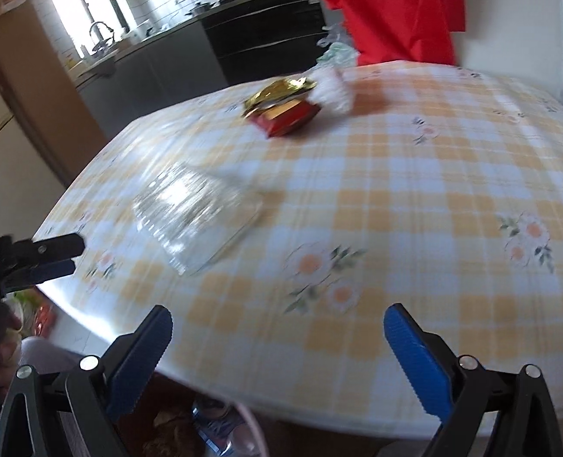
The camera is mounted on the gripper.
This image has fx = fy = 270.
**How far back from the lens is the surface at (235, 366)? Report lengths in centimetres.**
That's 17 centimetres.

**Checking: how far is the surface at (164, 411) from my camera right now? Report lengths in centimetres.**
About 29 centimetres from the camera.

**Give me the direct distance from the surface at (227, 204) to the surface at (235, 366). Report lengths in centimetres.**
About 17 centimetres apart.

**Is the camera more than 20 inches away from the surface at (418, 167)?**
No.

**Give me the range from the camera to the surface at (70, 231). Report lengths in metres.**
0.39 metres, roughly.

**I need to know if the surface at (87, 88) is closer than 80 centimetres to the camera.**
No.

